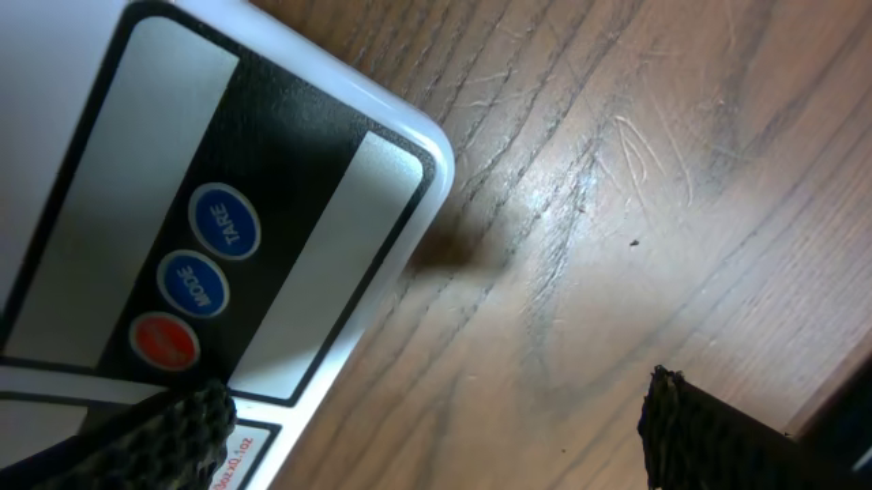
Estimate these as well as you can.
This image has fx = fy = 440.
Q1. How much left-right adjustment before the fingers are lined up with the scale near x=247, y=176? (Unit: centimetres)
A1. 3.3 cm to the left to line up with the scale near x=247, y=176.

